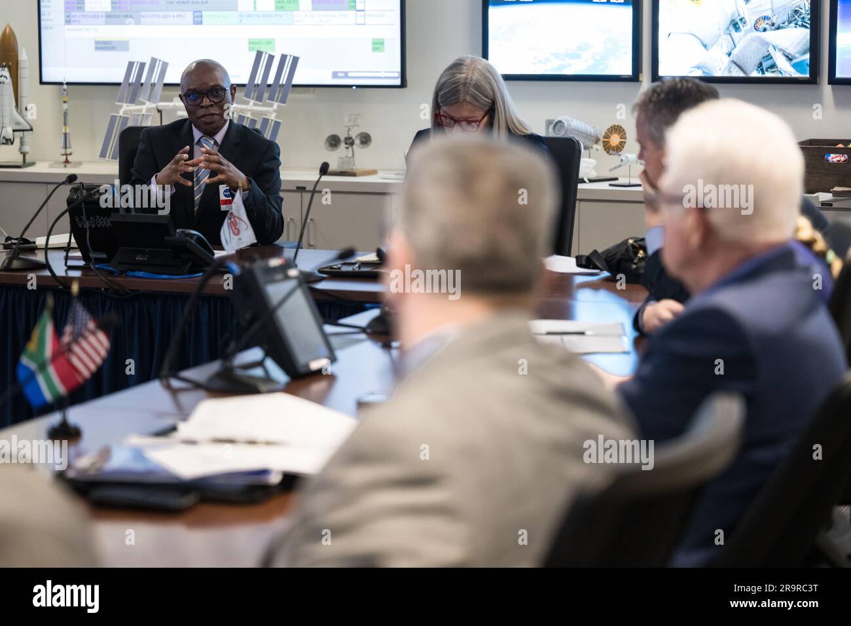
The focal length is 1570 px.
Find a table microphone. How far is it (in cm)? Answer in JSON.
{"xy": [304, 225], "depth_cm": 444.1}
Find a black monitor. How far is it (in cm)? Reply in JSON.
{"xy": [283, 317], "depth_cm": 355.0}
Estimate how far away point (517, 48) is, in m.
6.26
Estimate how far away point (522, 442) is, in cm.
269.3
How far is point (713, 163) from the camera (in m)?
3.11
